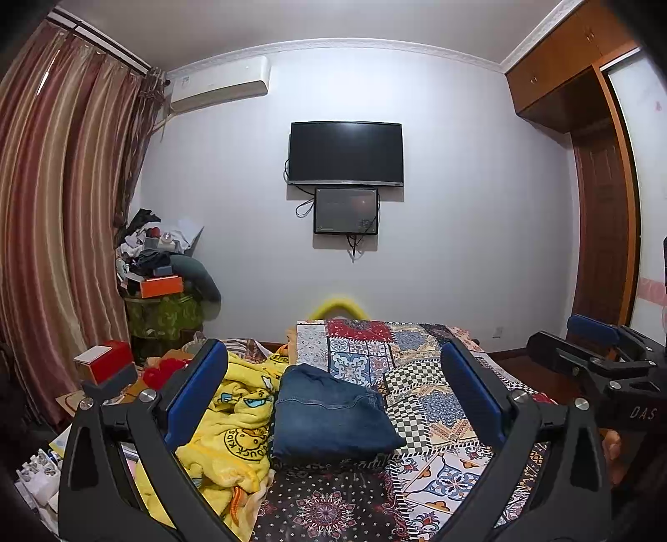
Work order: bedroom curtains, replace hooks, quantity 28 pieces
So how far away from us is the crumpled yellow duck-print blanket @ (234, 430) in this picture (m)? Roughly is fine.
0.4
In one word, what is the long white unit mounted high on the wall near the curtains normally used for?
Cooling
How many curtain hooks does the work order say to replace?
28 pieces
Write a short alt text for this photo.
Black gripper arms reach over a bed with folded dark blue fabric in a cluttered bedroom.
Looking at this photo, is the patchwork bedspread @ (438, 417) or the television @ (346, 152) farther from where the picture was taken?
television
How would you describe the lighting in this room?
Fairly bright and even indoors
